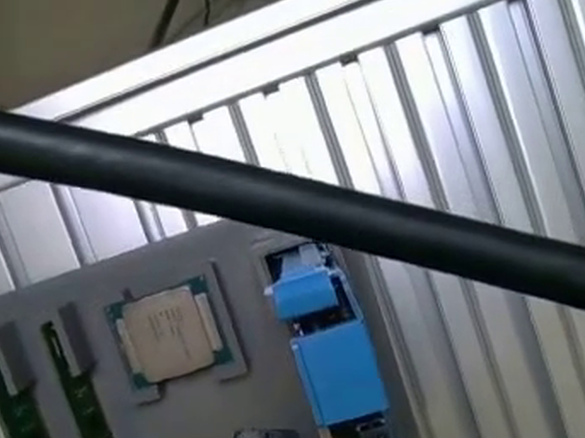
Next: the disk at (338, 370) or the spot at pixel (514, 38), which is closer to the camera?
Pretty sure it's the disk at (338, 370).
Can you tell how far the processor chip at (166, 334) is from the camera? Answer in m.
0.323 m, roughly.
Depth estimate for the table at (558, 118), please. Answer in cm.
Maybe 33.6 cm.
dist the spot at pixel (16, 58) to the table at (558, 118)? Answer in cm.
Close to 108.8 cm.
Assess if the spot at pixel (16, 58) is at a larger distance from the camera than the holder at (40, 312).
Yes
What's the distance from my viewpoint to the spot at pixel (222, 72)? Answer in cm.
I'd say 33.9 cm.
